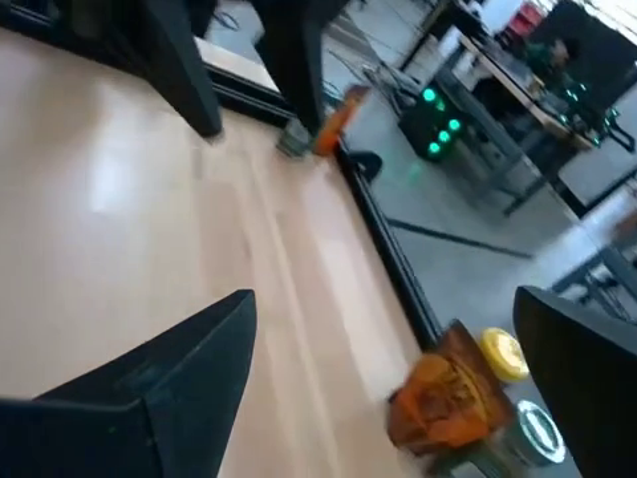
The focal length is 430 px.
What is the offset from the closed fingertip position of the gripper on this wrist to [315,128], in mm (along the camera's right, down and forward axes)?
(-17, -77, 121)

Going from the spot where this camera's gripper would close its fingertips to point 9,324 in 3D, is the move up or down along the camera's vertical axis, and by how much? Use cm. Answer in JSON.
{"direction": "down", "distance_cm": 3.6}

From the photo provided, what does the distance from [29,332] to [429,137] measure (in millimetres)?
3245

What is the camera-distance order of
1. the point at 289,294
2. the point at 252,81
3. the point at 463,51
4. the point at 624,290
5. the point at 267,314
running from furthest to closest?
the point at 463,51
the point at 624,290
the point at 252,81
the point at 289,294
the point at 267,314

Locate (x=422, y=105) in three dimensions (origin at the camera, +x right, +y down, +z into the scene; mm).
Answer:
(815, -1040, 3323)

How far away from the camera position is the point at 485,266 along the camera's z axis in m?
2.61

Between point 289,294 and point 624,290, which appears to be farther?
point 624,290

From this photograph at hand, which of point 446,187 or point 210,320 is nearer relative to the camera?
point 210,320

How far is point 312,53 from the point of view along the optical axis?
22.3cm

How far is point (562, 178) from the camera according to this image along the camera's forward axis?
13.016 ft

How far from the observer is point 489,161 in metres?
3.38

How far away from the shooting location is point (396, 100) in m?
3.64

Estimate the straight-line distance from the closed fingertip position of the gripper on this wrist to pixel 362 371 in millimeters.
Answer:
320

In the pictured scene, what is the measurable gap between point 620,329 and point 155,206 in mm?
397

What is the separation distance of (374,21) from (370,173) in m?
4.48

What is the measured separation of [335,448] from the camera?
33.9 centimetres

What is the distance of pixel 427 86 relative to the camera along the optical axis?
3.29 m

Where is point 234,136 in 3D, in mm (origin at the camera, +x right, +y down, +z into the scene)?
(-109, -135, 569)

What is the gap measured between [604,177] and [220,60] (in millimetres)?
4110

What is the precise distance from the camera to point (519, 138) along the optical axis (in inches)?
119.83

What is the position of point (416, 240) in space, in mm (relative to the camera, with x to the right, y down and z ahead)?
(539, 10, 2357)

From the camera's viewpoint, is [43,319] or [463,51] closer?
[43,319]

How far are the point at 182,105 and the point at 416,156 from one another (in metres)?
3.23

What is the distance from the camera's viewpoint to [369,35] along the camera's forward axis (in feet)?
13.95

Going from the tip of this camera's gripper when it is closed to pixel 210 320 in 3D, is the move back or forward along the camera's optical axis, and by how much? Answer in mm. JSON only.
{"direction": "back", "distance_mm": 22}

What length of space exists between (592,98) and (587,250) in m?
1.70

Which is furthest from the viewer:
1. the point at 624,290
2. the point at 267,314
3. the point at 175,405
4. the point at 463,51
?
the point at 463,51
